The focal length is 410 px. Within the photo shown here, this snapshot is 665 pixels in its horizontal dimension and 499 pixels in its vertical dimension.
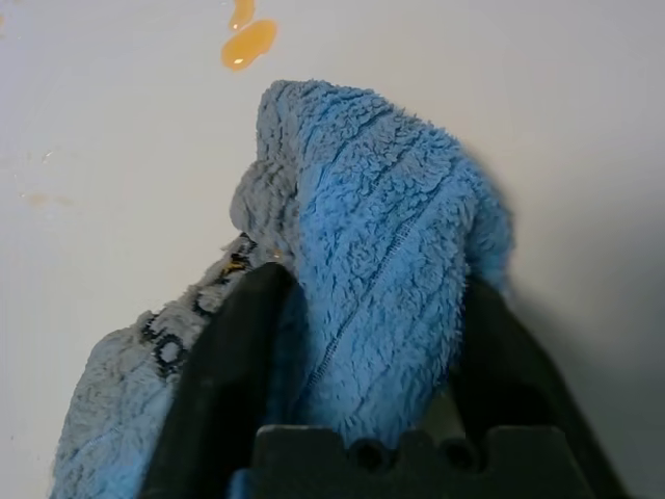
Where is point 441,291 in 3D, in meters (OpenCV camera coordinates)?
(0.026, 0.010, 0.092)

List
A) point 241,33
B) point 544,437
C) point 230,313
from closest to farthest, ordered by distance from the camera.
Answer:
point 544,437 < point 230,313 < point 241,33

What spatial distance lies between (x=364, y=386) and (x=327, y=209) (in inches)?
1.61

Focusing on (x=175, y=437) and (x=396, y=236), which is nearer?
(x=175, y=437)

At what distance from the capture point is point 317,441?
0.06 m

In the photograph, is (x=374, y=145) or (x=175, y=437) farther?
(x=374, y=145)

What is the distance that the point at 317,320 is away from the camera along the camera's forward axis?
0.09 m

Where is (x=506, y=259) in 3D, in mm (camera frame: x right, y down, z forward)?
(55, 3, 124)

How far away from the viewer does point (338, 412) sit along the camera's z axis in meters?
0.09

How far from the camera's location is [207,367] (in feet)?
0.26

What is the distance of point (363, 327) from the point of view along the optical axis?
0.09m

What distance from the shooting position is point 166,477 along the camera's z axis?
0.205ft

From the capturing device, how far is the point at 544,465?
0.06 m

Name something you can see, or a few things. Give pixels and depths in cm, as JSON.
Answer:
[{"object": "rag", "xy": [374, 239], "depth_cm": 9.3}]

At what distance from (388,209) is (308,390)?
4.5cm

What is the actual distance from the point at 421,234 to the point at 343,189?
0.02m

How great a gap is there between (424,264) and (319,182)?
3.2cm

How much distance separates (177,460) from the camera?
0.06 m
